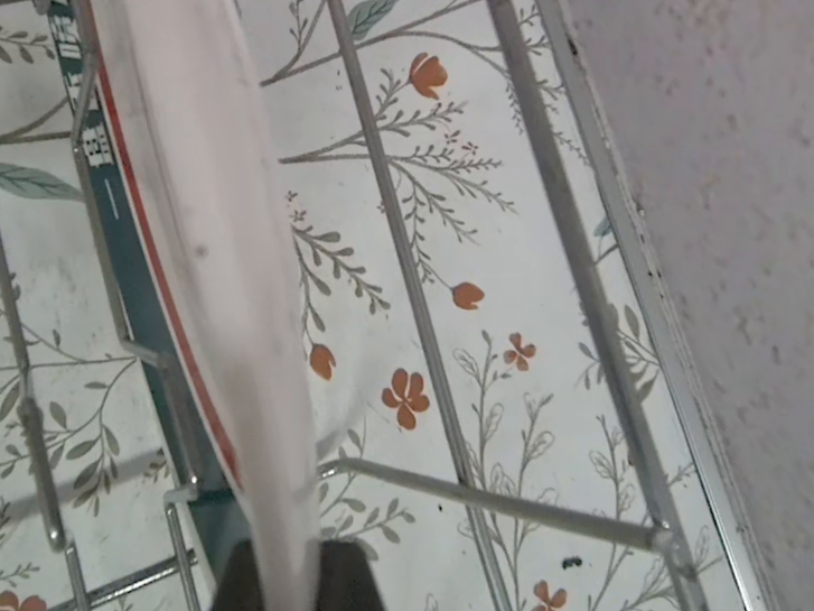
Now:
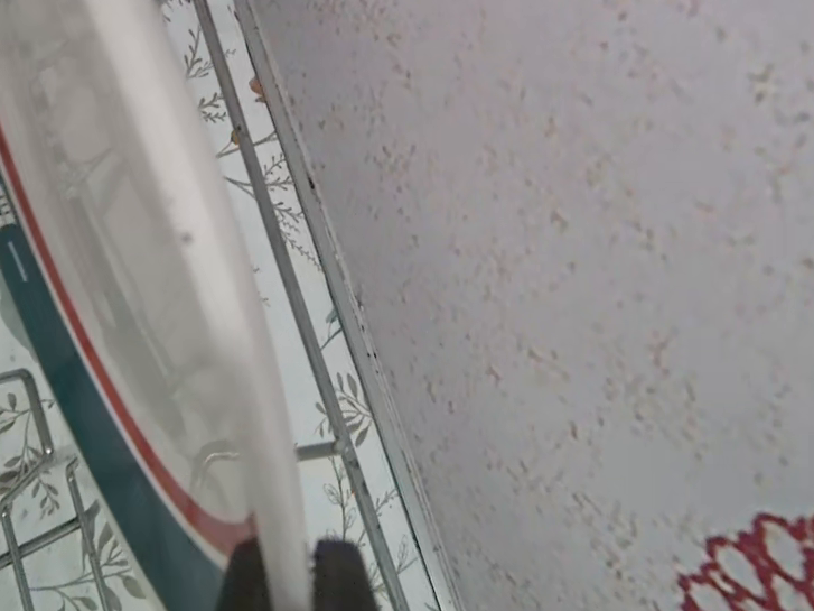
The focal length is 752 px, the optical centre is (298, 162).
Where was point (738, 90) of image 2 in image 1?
out of view
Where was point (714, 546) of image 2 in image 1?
out of view
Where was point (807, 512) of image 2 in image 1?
out of view
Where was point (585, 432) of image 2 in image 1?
out of view
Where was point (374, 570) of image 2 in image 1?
[659, 568]
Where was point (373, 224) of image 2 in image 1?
[664, 101]
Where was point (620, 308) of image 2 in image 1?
out of view
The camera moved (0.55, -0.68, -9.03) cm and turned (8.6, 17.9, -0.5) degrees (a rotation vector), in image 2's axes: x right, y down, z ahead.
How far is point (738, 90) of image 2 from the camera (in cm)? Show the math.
In image 1: out of view, so can't triangulate
Estimated depth ≈ 29.1 cm
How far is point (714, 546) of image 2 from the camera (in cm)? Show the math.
In image 1: out of view, so can't triangulate
Estimated depth ≈ 32.8 cm
